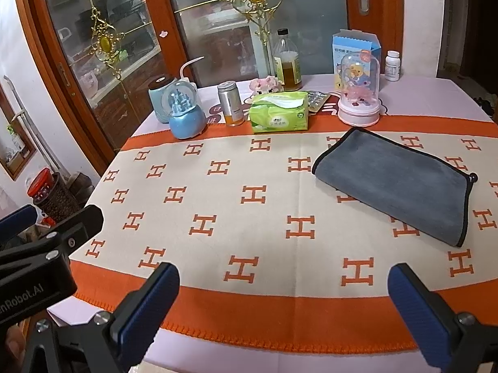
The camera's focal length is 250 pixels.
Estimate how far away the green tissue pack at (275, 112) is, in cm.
58.5
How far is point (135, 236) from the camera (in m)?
0.44
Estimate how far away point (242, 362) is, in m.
0.27
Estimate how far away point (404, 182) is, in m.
0.42
